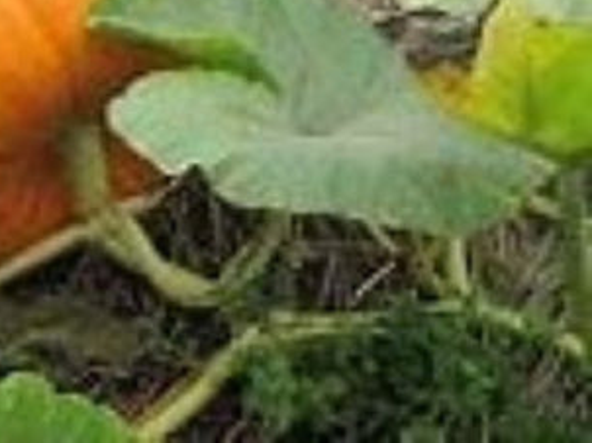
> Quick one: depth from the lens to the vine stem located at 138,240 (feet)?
9.9 feet
